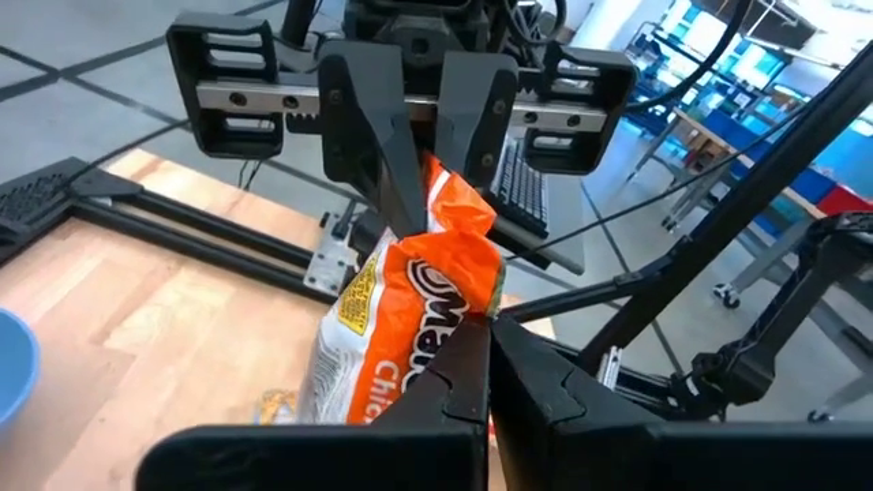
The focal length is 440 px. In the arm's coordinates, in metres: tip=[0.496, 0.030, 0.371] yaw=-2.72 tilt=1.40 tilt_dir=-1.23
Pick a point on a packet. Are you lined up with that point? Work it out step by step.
Packet: pixel (408, 314)
Where the gripper would land if lowered straight down: (480, 327)
Gap right in the picture ~ -0.018 m
Gap up in the picture ~ 0.002 m
Picture right, in the arm's axes = (cos(yaw), sin(yaw)) = (cos(-2.72), sin(-2.72)) = (-0.912, -0.409)
Picture up, in the arm's axes = (-sin(yaw), cos(yaw)) = (0.409, -0.912)
Move = gap right * picture right + gap up * picture up = -0.018 * (-0.912, -0.409) + 0.002 * (0.409, -0.912) = (0.017, 0.006) m
Goal = tip + move = (0.496, 0.030) + (0.017, 0.006) = (0.513, 0.036) m
Length of the move = sqrt(0.017**2 + 0.006**2) = 0.018 m
Lined up (within 0.02 m)? 0.018 < 0.02, so yes
